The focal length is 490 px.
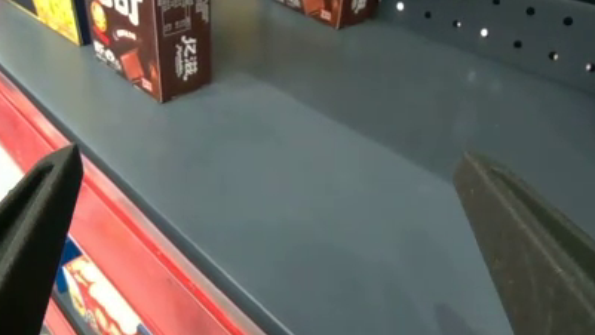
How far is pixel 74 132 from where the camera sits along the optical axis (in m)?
0.289

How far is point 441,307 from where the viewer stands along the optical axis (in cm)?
21.6

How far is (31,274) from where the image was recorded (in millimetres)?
86

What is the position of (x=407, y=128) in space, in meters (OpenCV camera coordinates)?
(0.067, -0.024, 0.315)

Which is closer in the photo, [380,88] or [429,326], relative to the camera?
[429,326]

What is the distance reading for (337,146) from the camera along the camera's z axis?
29.6cm

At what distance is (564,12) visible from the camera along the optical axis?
37.6 cm

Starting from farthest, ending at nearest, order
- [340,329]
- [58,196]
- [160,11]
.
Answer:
[160,11], [340,329], [58,196]

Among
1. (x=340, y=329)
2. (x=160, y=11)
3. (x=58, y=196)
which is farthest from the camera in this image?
(x=160, y=11)

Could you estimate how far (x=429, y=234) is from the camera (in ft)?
0.809

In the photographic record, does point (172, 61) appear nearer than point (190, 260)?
No

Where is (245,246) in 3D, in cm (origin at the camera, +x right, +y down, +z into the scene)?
(-2.5, 3.8, 23.1)

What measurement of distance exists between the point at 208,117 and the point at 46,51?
159mm

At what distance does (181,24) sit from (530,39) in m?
0.266

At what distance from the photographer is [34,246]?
0.088m

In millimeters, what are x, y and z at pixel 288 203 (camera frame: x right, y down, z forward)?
(-5, 19, 255)

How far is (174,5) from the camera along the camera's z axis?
293 mm

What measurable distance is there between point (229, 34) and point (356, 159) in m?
0.185

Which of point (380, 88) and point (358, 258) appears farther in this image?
point (380, 88)

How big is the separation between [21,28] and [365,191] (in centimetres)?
32.2

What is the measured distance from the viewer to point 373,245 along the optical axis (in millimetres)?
239

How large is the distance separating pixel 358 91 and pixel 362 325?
0.608ft

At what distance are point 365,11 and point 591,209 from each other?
270 millimetres
